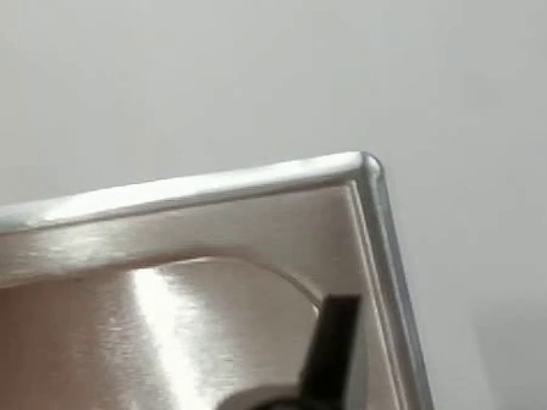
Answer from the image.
(1) Do you think the steel sink near (76,215) or the spot at (359,348) is closer to the camera?
[A] the steel sink near (76,215) [B] the spot at (359,348)
Solution: B
(2) How far from the camera would you say the spot at (255,244) is?
[A] 28.5in [B] 55.4in [C] 14.6in [D] 107.7in
Solution: C
(3) how far past the spot at (447,129) is the spot at (34,172), depth-wise
[A] 3.2in [B] 2.2in
Solution: B
(4) In this picture, how far from the camera is the spot at (38,105)?
[A] 32.9in [B] 15.5in
Solution: B
